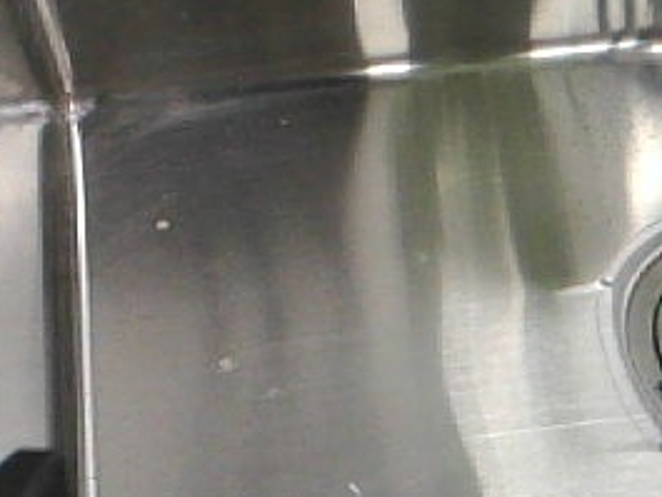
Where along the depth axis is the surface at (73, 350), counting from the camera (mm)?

482 mm

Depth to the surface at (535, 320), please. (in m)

0.510 m

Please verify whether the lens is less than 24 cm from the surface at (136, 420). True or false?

false

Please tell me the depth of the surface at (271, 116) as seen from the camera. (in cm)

54.8 cm

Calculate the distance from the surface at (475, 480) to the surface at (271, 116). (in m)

0.185 m

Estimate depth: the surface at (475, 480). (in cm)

47.3 cm

